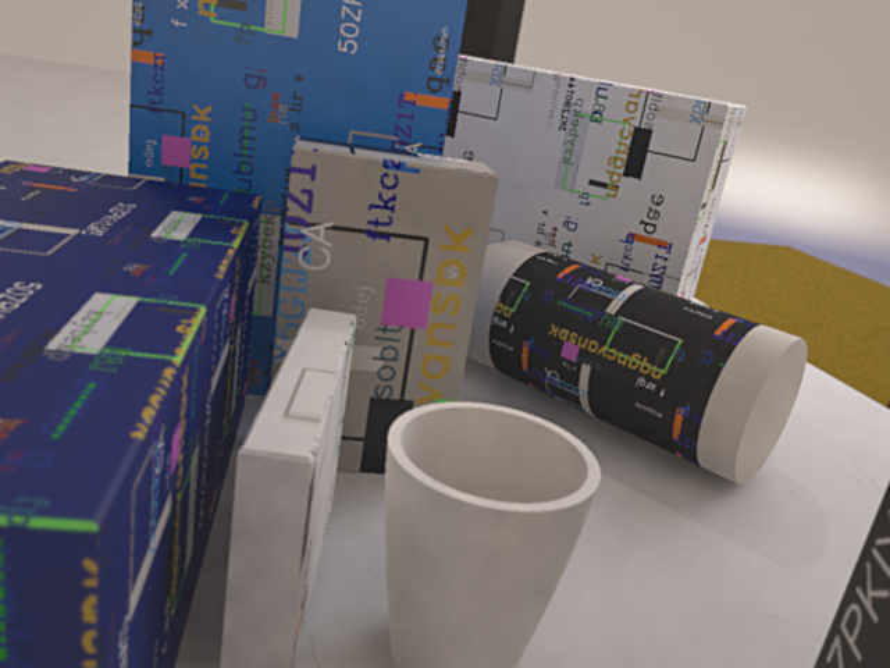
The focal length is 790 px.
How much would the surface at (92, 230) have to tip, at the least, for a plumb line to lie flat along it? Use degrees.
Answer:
90
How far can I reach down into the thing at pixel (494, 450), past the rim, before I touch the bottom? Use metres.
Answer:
0.053
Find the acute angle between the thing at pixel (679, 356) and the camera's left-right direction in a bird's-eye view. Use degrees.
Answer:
41
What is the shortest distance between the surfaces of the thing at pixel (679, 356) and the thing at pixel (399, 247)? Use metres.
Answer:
0.059
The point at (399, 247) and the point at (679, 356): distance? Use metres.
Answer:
0.120
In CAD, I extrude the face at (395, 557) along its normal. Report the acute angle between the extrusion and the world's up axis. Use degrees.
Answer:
81
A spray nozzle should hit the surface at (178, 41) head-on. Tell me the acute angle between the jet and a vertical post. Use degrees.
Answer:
90
